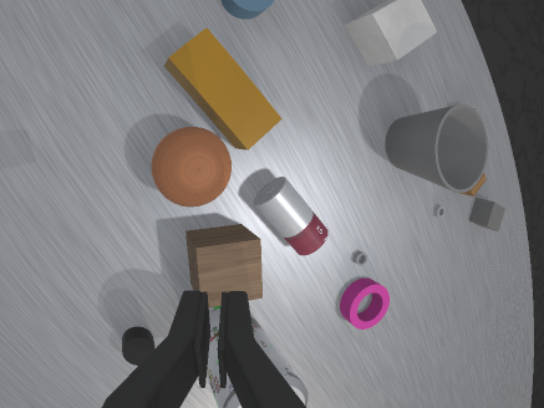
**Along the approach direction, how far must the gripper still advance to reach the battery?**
About 15.7 cm, forward only.

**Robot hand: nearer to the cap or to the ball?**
closer: the ball

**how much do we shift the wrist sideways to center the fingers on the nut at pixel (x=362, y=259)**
For the nut at pixel (x=362, y=259): 12.7 cm right.

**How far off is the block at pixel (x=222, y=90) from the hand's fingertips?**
17.3 cm.

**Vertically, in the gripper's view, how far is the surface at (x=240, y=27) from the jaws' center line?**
That's 8.7 cm up, gripper frame.

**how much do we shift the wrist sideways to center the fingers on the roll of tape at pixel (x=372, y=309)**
Something like 14.5 cm right.

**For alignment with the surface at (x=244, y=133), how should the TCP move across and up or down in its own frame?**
Adjust 0.9 cm right and 1.3 cm up.

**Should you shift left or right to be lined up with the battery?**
From what I can see, right.

